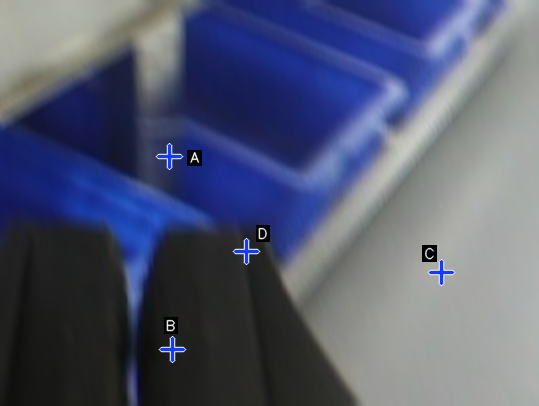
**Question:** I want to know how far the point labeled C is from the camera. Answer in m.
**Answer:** 1.8 metres

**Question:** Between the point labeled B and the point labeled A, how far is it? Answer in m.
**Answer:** 1.0 metres

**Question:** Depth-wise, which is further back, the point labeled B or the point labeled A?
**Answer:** the point labeled A

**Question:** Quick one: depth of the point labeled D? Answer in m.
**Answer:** 0.1 metres

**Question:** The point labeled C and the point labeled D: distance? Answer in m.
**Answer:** 1.7 metres

